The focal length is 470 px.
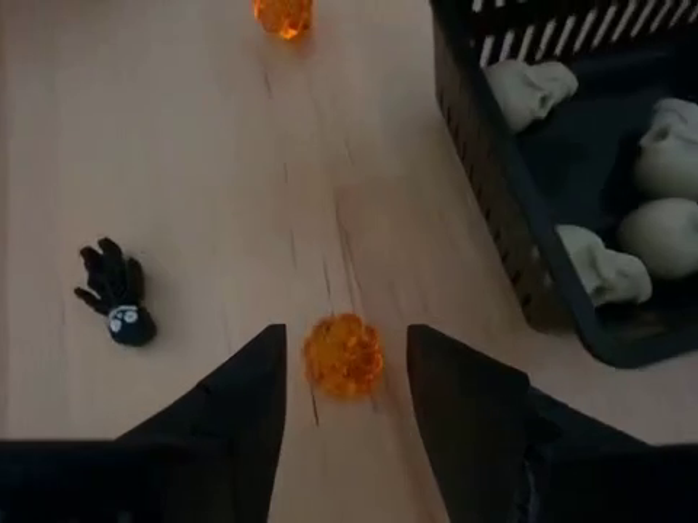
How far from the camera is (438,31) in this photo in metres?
0.131

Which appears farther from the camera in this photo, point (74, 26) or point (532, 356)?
point (74, 26)

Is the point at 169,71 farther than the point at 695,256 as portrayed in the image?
Yes

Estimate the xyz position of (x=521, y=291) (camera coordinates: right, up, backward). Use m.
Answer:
(0.049, -0.009, -0.138)

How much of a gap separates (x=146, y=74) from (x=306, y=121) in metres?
0.065

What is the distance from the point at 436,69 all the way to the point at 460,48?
0.095 feet

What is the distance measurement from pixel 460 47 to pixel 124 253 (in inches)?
4.59

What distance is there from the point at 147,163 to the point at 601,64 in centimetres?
16.3

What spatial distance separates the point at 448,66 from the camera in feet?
0.439

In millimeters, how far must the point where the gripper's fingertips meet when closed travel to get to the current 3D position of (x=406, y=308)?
39

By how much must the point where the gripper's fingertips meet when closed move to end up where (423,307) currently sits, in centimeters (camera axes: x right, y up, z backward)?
(2.0, 0.6, -3.6)

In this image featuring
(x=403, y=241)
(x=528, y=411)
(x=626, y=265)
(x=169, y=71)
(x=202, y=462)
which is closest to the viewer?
(x=202, y=462)

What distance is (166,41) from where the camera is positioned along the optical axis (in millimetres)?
177

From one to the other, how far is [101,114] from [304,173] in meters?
0.080

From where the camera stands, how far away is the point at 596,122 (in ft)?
0.542

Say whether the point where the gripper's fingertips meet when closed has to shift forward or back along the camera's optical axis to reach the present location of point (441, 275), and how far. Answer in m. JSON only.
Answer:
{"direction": "forward", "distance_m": 0.039}

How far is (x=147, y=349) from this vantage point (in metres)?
0.139

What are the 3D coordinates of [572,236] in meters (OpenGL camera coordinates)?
(0.061, 0.007, -0.134)

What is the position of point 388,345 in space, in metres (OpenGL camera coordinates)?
(0.012, -0.025, -0.141)

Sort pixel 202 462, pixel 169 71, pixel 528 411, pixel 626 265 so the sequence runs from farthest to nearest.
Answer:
pixel 169 71
pixel 626 265
pixel 528 411
pixel 202 462

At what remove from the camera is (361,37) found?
179 millimetres

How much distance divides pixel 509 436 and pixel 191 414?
0.043 meters

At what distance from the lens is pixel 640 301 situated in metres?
0.137

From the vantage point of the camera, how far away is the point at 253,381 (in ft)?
0.239

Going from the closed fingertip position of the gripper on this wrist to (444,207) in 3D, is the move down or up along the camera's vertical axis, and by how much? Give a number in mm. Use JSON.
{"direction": "up", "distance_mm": 38}

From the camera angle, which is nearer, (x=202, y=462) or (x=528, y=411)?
(x=202, y=462)

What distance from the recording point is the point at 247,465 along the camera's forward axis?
0.203ft
